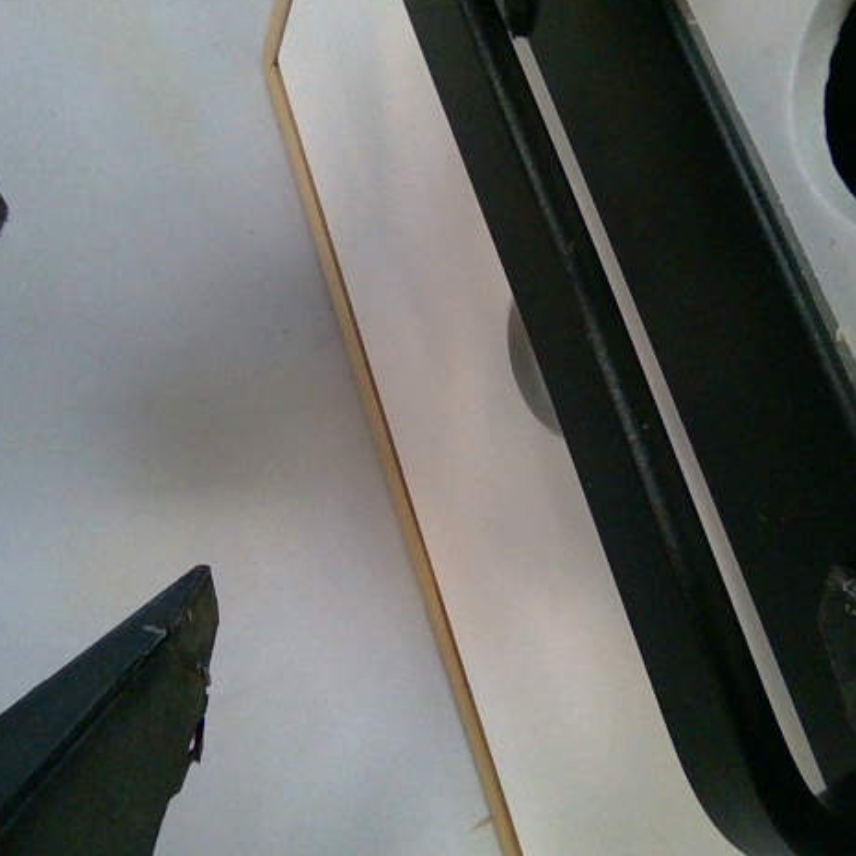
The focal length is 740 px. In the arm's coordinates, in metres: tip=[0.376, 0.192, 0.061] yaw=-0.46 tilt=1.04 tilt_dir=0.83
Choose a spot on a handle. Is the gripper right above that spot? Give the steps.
Handle: pixel (610, 451)
Where the gripper would land: (266, 685)
Offset right in the picture ~ 0.005 m
Offset up in the picture ~ 0.014 m
Picture right, in the arm's axes = (cos(yaw), sin(yaw)) = (cos(-0.46), sin(-0.46)) = (0.896, -0.444)
Picture up, in the arm's axes = (-sin(yaw), cos(yaw)) = (0.444, 0.896)
Move = offset right * picture right + offset up * picture up = 0.005 * (0.896, -0.444) + 0.014 * (0.444, 0.896) = (0.011, 0.010) m
Goal = tip + move = (0.376, 0.192) + (0.011, 0.010) = (0.387, 0.202) m
Distance to move = sqrt(0.011**2 + 0.010**2) = 0.015 m
Lined up (within 0.02 m)? 0.015 < 0.02, so yes
